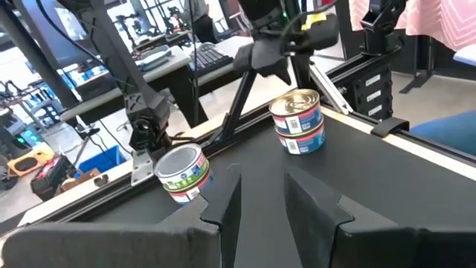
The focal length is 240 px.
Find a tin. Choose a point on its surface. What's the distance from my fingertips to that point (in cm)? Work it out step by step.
Where the fingertips would meet: at (262, 178), depth ≈ 11.0 cm
Tin: at (294, 108), depth ≈ 39.4 cm
Ahead = object depth − fingertip depth = 39.4 − 11.0 = 28.4 cm
Right of the fingertips ≈ 8.0 cm
Down from the fingertips ≈ -6.5 cm
Total distance = √(ahead² + right² + down²) = √(28.4² + 8.0² + (-6.5)²) = 30.2 cm
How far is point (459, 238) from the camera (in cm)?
3.4
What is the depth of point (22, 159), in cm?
328.7
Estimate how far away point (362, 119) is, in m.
0.448
